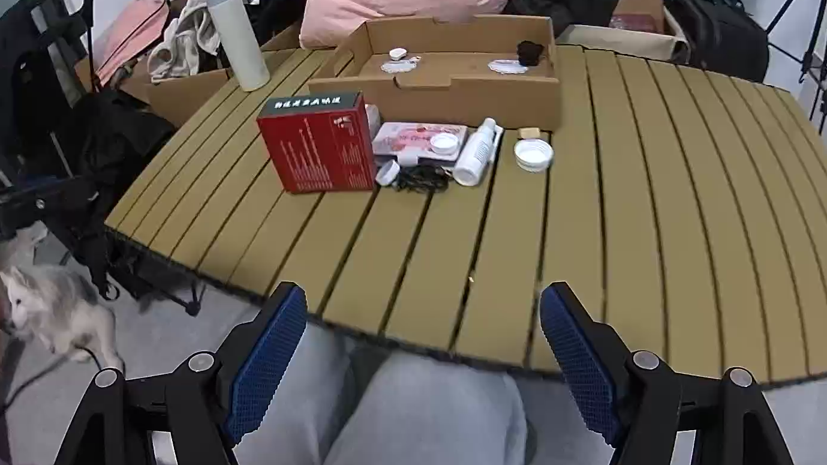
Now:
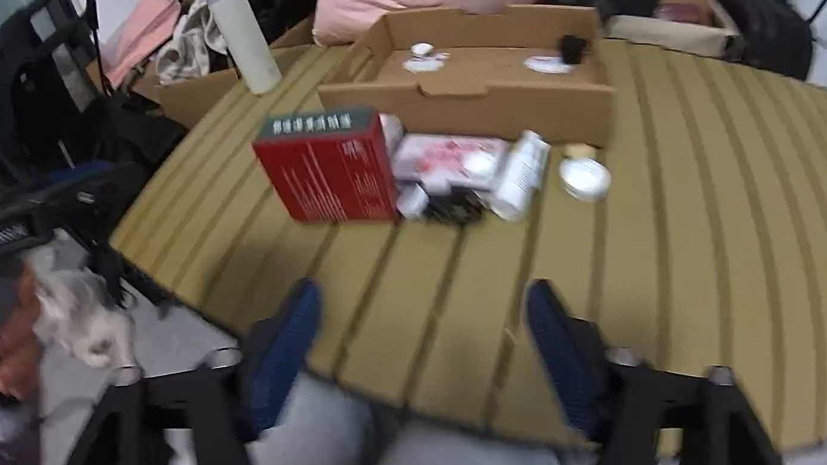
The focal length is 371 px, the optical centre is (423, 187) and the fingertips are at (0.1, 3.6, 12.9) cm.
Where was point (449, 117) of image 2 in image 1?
[420, 107]
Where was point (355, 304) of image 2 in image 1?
[340, 257]
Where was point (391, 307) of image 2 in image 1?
[370, 258]
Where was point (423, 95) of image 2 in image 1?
[398, 87]
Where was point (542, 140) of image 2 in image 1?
[499, 125]
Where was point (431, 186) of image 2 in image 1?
[404, 160]
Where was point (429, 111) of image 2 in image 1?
[403, 101]
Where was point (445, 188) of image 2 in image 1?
[415, 161]
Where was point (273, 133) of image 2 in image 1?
[274, 109]
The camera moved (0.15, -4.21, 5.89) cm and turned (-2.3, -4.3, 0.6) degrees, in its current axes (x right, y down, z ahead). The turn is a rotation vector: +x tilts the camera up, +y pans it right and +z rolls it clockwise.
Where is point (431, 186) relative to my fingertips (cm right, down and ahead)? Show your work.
Match in image 1: (404, 160)
Lens distortion: small
Corrected for the turn = (404, 160) rotated by (2.3, 4.3, -0.6) degrees = (431, 145)
Parallax in y = 145 - 186 = -41 px
Pixels from centre = 145 - 187 = -42 px
Depth = (focal length · move down - pixels from centre · move ahead) / parallax = (371 · (-4.21) - (-42) · 5.89) / (-41) = (-1561.91 - (-247.38)) / (-41) = -1314.53 / (-41) = 32.1 cm
Right of the camera = (x - centre x) · depth / focal length = (431 - 423) · 32.1 / 371 = 0.7 cm
Down from the camera = (y - centre y) · depth / focal length = (186 - 187) · 32.1 / 371 = -0.1 cm
From the fingertips = (right, down, depth) - fingertips = (0.7, -0.1, 32.1) - (0.1, 3.6, 12.9) = (0.6, -3.7, 19.2) cm
Between the fingers? no
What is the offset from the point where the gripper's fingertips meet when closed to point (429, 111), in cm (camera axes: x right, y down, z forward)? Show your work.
Match in image 1: (403, 101)
Lens distortion: small
Corrected for the turn = (403, 101) rotated by (2.3, 4.3, -0.6) degrees = (430, 85)
Parallax in y = 85 - 111 = -26 px
Pixels from centre = 85 - 187 = -102 px
Depth = (focal length · move down - pixels from centre · move ahead) / parallax = (371 · (-4.21) - (-102) · 5.89) / (-26) = (-1561.91 - (-600.78)) / (-26) = -961.13 / (-26) = 37.0 cm
Right of the camera = (x - centre x) · depth / focal length = (429 - 423) · 37.0 / 371 = 0.6 cm
Down from the camera = (y - centre y) · depth / focal length = (111 - 187) · 37.0 / 371 = -7.6 cm
From the fingertips = (right, down, depth) - fingertips = (0.6, -7.6, 37.0) - (0.1, 3.6, 12.9) = (0.5, -11.2, 24.1) cm
Between the fingers? no
